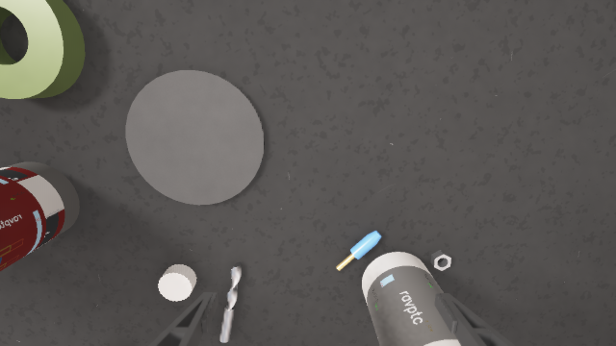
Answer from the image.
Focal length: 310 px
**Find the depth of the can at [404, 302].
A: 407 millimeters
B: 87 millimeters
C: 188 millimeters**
C

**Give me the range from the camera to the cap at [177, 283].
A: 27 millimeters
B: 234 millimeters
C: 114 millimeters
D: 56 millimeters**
B

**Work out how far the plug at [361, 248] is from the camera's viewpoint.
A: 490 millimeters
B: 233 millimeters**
B

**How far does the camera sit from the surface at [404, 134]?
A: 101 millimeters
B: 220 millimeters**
B

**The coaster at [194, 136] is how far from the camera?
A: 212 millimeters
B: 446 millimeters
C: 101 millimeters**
A

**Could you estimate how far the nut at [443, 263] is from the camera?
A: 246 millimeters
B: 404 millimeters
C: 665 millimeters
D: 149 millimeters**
A

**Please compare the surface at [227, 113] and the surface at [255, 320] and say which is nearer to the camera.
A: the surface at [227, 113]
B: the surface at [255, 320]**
A

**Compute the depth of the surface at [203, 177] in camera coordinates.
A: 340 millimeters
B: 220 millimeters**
B

